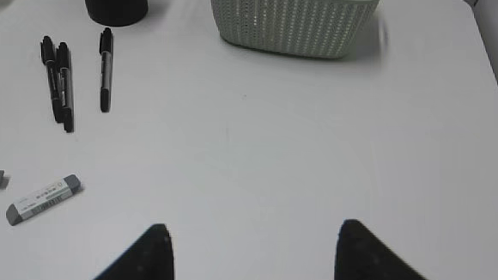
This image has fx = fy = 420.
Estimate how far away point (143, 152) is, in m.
0.412
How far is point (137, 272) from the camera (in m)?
0.090
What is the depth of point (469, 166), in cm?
43.6
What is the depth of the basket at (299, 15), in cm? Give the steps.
True size ≈ 17.7 cm
Edges: (215, 17), (369, 17)
Size in the image = 369 − 215 = 154 px
Depth = focal length × true size ÷ size in the image = 420 × 17.7 ÷ 154 = 48.3 cm
